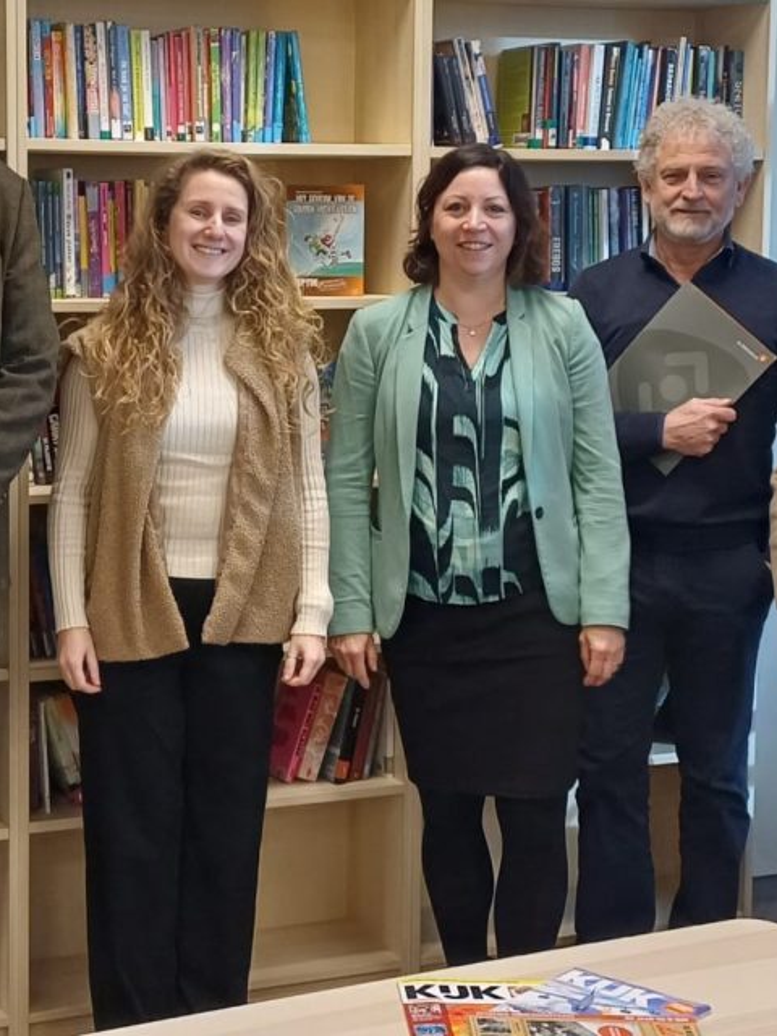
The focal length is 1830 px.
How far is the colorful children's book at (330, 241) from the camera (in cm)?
349.4
